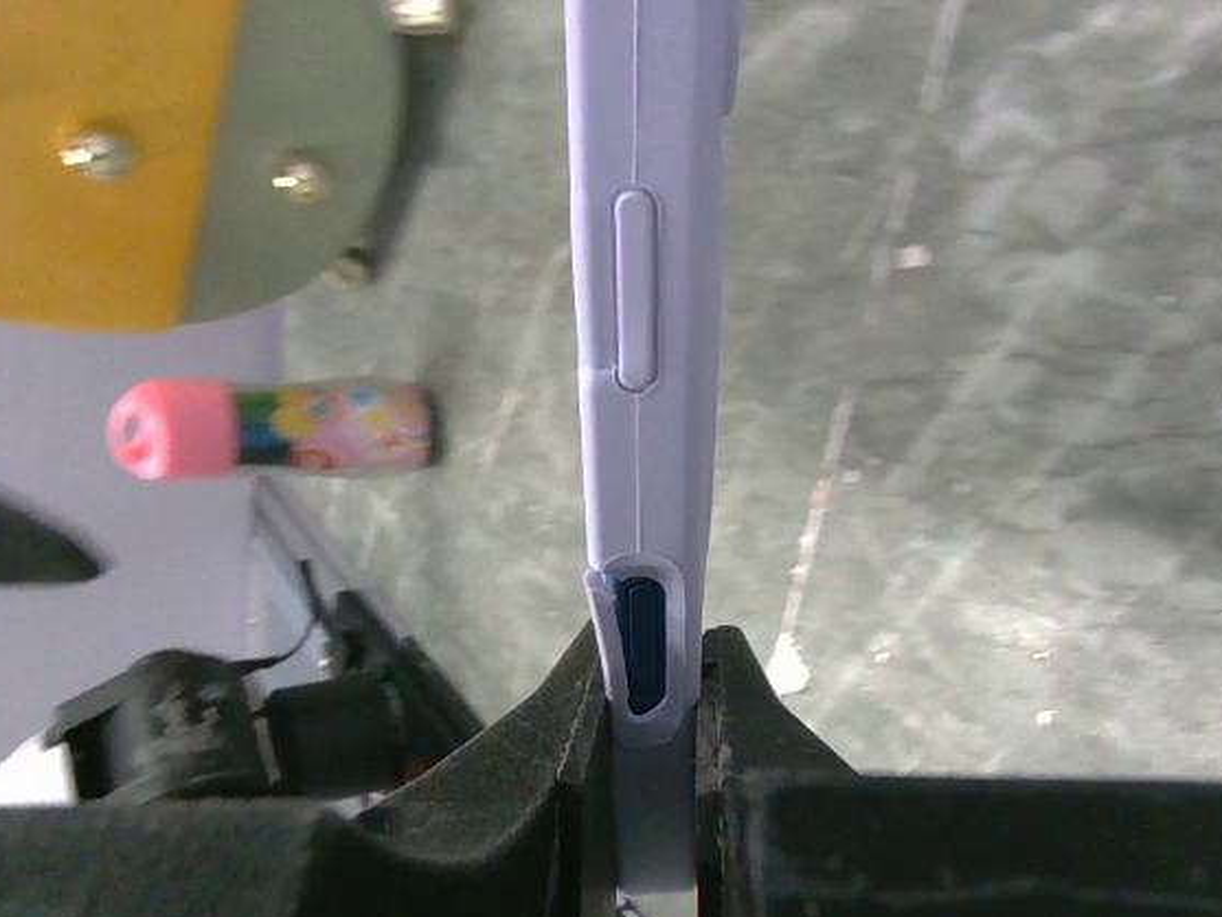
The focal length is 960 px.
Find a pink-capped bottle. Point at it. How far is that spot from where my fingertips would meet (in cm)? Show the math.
Where the fingertips would meet: at (673, 642), depth ≈ 14.9 cm
Pink-capped bottle: at (191, 428), depth ≈ 39.3 cm
Ahead = object depth - fingertip depth = 39.3 - 14.9 = 24.4 cm
Right of the fingertips ≈ -21.0 cm
Down from the fingertips ≈ -5.7 cm
Total distance = √(ahead² + right² + down²) = √(24.4² + (-21.0)² + (-5.7)²) = 32.7 cm
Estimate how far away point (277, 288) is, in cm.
47.5
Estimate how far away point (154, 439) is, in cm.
38.8
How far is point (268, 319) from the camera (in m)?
0.672
